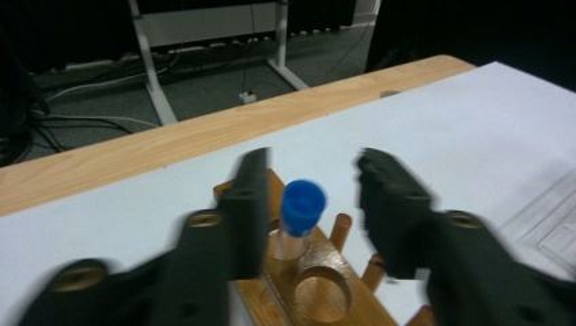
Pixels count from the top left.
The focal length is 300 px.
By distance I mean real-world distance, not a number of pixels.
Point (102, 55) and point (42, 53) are 0.3 m apart.
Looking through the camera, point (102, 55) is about 1.8 m away.
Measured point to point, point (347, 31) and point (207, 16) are 1.4 m apart.
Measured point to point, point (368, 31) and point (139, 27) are 1.9 m apart.
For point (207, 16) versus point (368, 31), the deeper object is point (368, 31).
